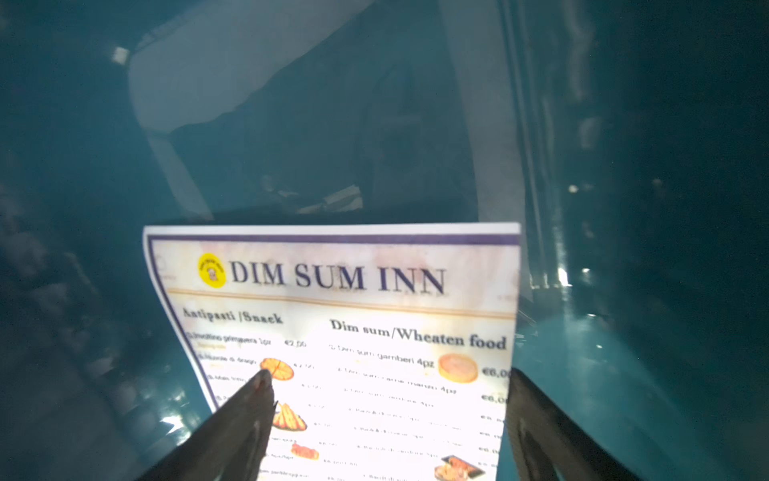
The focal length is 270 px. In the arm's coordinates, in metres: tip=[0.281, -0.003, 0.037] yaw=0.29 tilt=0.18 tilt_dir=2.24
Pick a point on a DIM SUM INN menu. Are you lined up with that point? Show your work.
DIM SUM INN menu: at (372, 314)
Where the gripper would land: (390, 357)
Error right in the picture ≈ -0.007 m
Error up in the picture ≈ 0.018 m
Picture right, in the arm's axes = (cos(yaw), sin(yaw)) = (cos(0.29), sin(0.29)) = (0.958, 0.286)
Picture up, in the arm's axes = (-sin(yaw), cos(yaw)) = (-0.286, 0.958)
Move = error right * picture right + error up * picture up = -0.007 * (0.958, 0.286) + 0.018 * (-0.286, 0.958) = (-0.012, 0.015) m
New position = tip + move = (0.281, -0.003) + (-0.012, 0.015) = (0.269, 0.012) m
Distance to move = sqrt((-0.012)^2 + 0.015^2) = 0.019 m
Lined up (within 0.02 m)? 0.019 < 0.02, so yes
